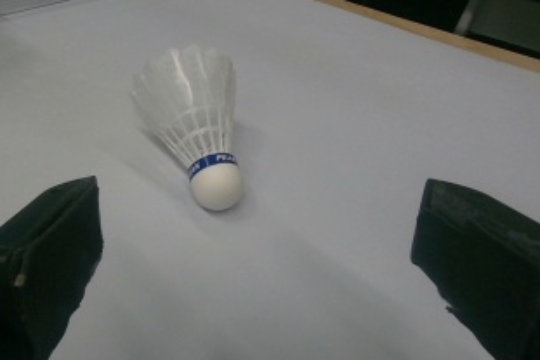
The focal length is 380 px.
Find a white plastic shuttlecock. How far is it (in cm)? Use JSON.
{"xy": [184, 91], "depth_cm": 19.4}
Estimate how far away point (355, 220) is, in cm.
19.7
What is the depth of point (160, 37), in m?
0.341
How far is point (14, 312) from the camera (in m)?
0.060
